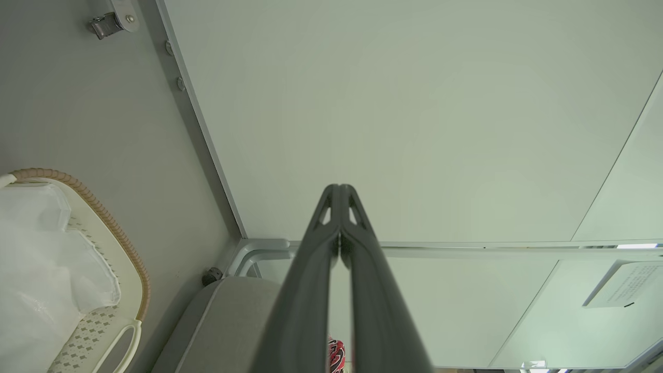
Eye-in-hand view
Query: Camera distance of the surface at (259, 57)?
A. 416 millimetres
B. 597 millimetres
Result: B.
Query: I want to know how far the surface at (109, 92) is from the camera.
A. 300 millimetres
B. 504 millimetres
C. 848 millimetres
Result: B.
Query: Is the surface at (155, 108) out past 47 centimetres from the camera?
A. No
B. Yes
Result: B.
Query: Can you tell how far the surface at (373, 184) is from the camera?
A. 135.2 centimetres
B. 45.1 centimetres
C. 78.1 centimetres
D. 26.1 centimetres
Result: C.
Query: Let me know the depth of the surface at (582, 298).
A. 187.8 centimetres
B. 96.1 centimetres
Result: B.
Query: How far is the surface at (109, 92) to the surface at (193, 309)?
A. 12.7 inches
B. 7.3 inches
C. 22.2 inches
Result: C.
